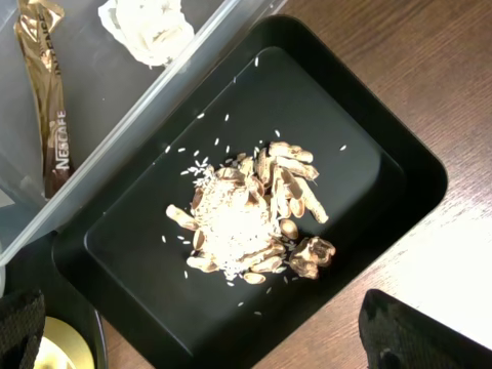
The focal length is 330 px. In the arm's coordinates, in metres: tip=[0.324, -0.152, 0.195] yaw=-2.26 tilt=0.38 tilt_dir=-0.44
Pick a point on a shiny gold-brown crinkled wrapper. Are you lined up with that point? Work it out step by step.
Shiny gold-brown crinkled wrapper: at (42, 70)
Where the gripper would land: (223, 211)
Offset right in the picture ≈ -0.151 m
Offset up in the picture ≈ 0.118 m
Picture right, in the arm's axes = (cos(yaw), sin(yaw)) = (cos(-2.26), sin(-2.26)) = (-0.636, -0.772)
Picture up, in the arm's axes = (-sin(yaw), cos(yaw)) = (0.772, -0.636)
Move = offset right · picture right + offset up · picture up = -0.151 · (-0.636, -0.772) + 0.118 · (0.772, -0.636) = (0.187, 0.042) m
Goal = tip + move = (0.324, -0.152) + (0.187, 0.042) = (0.511, -0.110) m
Length of the move = √(0.187² + 0.042²) = 0.192 m
Lined up (within 0.02 m)? 0.192 ≥ 0.02, so no
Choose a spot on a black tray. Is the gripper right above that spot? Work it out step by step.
Black tray: at (297, 95)
Where the gripper would land: (223, 211)
Offset right in the picture ≈ 0.061 m
Offset up in the picture ≈ 0.099 m
Picture right, in the arm's axes = (cos(yaw), sin(yaw)) = (cos(-2.26), sin(-2.26)) = (-0.636, -0.772)
Picture up, in the arm's axes = (-sin(yaw), cos(yaw)) = (0.772, -0.636)
Move = offset right · picture right + offset up · picture up = 0.061 · (-0.636, -0.772) + 0.099 · (0.772, -0.636) = (0.038, -0.110) m
Goal = tip + move = (0.324, -0.152) + (0.038, -0.110) = (0.362, -0.262) m
Length of the move = √(0.038² + (-0.110)²) = 0.116 m
Lined up (within 0.02 m)? 0.116 ≥ 0.02, so no
